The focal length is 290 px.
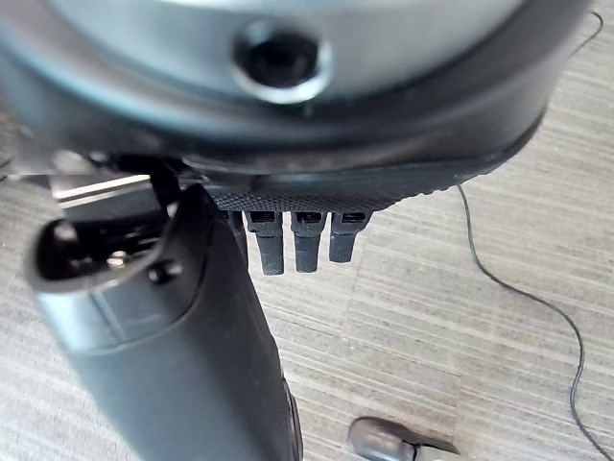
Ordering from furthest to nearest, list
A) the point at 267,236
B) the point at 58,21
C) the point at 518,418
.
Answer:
the point at 518,418
the point at 267,236
the point at 58,21

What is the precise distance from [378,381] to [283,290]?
9.74 inches

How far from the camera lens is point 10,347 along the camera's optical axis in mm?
659

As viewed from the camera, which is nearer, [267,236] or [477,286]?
[267,236]

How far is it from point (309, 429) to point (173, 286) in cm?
59.1

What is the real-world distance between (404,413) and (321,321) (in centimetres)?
21.6

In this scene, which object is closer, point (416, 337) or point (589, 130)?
point (416, 337)

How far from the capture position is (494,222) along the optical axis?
0.606m

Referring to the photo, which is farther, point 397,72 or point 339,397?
point 339,397

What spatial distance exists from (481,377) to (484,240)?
26.3 centimetres

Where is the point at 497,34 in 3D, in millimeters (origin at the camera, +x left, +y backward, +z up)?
(-31, -47, 34)

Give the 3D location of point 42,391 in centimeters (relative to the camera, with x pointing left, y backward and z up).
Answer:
(57.9, -62.9, -33.1)

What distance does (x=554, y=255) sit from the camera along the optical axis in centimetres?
57.8

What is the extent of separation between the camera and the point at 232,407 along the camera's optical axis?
5.8 cm

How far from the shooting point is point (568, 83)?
2.275 feet

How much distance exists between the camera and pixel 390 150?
0.202 ft

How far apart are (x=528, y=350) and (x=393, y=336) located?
242 millimetres

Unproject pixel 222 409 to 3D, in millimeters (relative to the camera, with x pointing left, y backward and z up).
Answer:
(16, -57, -33)

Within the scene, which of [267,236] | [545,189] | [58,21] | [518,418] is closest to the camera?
[58,21]

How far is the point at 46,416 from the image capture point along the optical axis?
0.616 metres

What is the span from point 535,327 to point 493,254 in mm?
151

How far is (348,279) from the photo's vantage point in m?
0.591

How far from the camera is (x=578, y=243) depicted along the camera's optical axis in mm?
583
